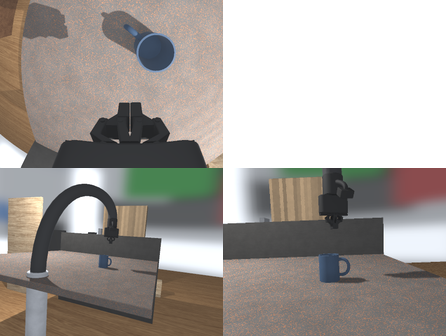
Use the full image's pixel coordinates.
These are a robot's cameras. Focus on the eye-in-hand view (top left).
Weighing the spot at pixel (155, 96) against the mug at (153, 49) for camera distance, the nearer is the mug at (153, 49).
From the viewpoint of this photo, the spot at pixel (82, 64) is 11.0 inches away.
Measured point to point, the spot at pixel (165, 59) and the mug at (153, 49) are 2.2 inches apart.
